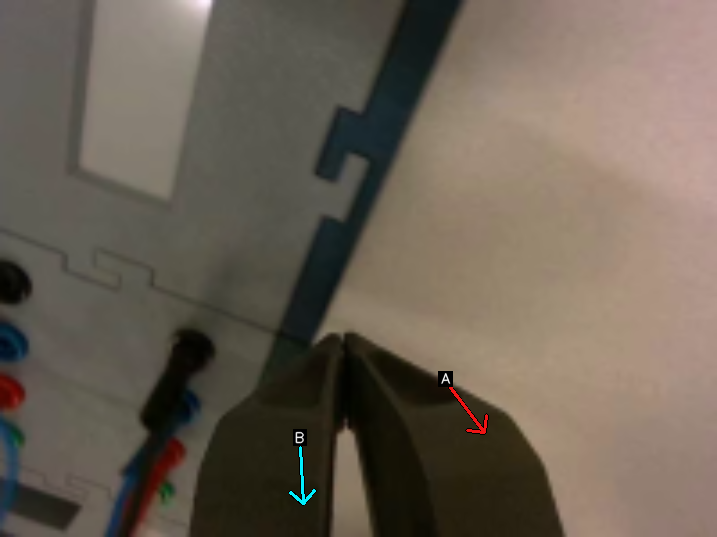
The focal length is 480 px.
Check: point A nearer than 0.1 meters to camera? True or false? true
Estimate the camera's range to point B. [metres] around 0.07 meters
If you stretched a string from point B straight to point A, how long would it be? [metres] around 0.03 meters
